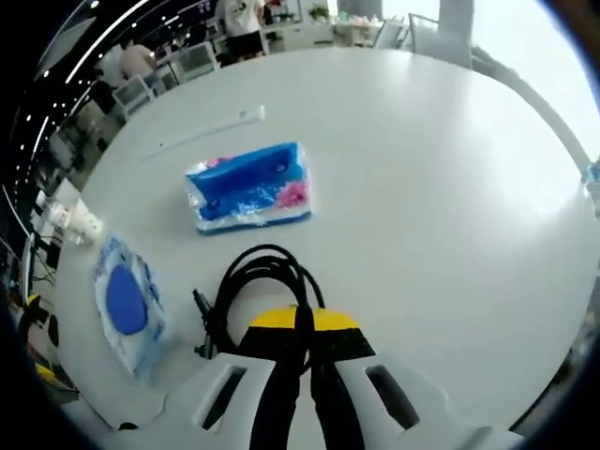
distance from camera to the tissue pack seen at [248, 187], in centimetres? approx. 20.8 centimetres
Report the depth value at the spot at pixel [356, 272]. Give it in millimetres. approx. 161 millimetres
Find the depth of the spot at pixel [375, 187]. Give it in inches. approx. 8.0 inches
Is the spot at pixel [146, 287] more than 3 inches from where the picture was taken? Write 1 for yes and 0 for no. 1
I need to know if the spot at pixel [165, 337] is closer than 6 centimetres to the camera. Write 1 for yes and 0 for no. 0
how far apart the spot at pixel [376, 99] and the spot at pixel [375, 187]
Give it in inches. approx. 8.8 inches
